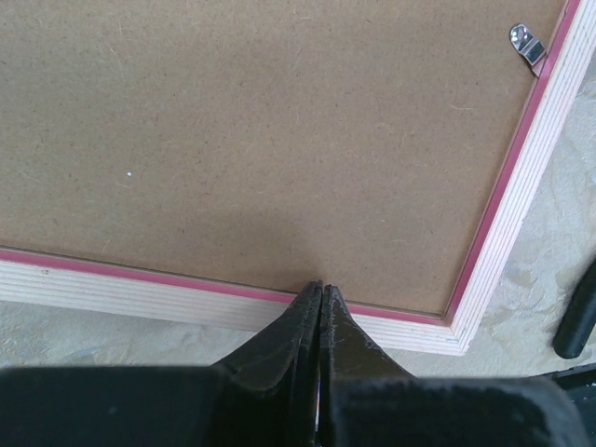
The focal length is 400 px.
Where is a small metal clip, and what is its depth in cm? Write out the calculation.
Pixel: (525, 42)
Endpoints: (512, 27), (539, 60)
Span in pixels = sqrt((539 - 512)^2 + (60 - 27)^2) = 43 px
Physical span ≈ 1.6 cm
Distance from the camera = focal length * physical span / span in pixels = 400 * 1.6 / 43 = 14.9 cm
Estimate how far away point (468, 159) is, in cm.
15.5
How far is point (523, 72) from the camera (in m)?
0.15
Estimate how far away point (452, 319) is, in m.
0.17
